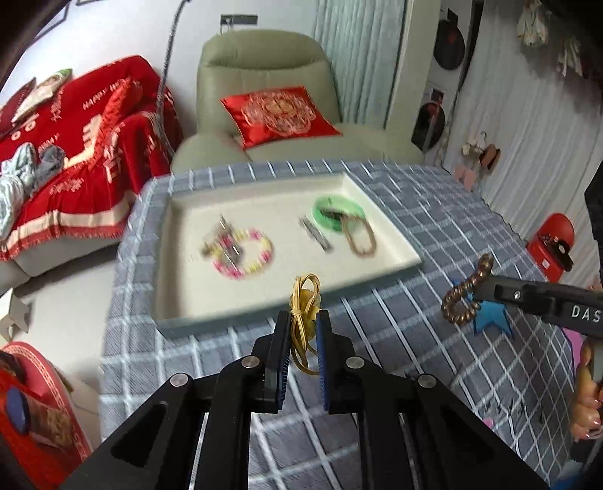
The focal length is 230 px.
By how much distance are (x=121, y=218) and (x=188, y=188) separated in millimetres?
535

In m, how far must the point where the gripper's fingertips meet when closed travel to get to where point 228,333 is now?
0.104

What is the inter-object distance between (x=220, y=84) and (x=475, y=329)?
4.174 ft

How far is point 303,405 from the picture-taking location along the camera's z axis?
0.531 ft

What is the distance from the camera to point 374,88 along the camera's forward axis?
947 mm

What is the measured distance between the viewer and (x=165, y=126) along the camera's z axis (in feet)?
2.836

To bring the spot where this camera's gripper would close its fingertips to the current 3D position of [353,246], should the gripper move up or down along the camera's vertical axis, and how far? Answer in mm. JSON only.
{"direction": "up", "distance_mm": 48}

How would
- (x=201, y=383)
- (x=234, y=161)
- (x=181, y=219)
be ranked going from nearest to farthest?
(x=201, y=383), (x=181, y=219), (x=234, y=161)

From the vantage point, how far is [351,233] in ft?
1.010

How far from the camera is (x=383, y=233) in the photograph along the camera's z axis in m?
0.309

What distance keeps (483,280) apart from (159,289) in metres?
0.272

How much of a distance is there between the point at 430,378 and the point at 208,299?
0.208 m

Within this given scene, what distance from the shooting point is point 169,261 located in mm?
241

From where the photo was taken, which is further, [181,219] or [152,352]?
[181,219]

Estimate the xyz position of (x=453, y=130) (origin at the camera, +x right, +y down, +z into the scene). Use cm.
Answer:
(155.2, -131.9, 177.8)

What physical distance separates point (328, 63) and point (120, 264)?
4.840ft

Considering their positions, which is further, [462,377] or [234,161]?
[234,161]

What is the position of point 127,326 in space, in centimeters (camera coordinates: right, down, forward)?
(-18.1, 7.0, 18.1)

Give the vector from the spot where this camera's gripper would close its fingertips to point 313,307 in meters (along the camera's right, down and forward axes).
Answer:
(0.005, -0.007, -0.004)

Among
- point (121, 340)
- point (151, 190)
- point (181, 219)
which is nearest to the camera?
point (121, 340)

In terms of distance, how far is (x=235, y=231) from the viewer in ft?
0.940

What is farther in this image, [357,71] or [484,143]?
[484,143]

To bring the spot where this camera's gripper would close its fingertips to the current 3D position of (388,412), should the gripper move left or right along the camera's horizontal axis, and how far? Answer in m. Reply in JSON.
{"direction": "right", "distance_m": 0.025}

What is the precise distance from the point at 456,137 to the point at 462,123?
0.596 feet

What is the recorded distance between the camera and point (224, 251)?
255 mm

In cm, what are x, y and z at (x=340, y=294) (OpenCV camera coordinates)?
(3.6, 3.6, 22.5)

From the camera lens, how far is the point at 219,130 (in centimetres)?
91.7
